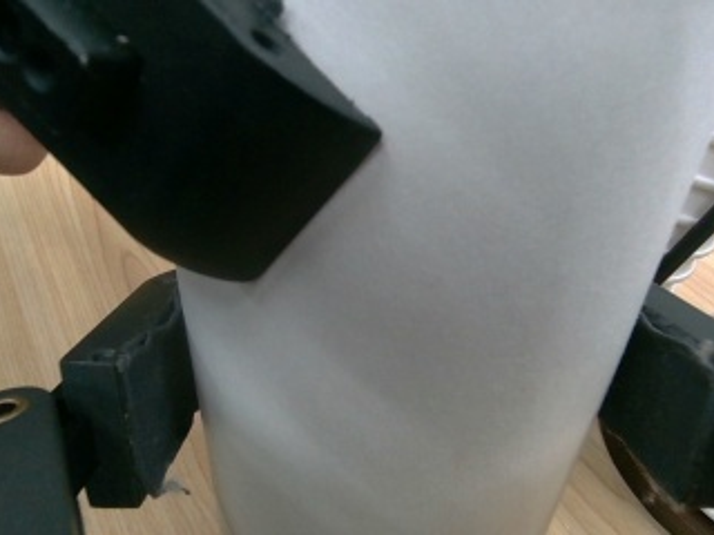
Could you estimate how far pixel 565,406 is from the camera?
0.064 metres
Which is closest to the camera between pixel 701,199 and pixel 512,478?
pixel 512,478
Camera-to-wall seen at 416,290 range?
0.050 metres
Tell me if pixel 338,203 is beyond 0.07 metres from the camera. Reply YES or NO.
NO
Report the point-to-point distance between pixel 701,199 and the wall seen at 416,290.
0.167 metres
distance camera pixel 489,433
0.062 metres
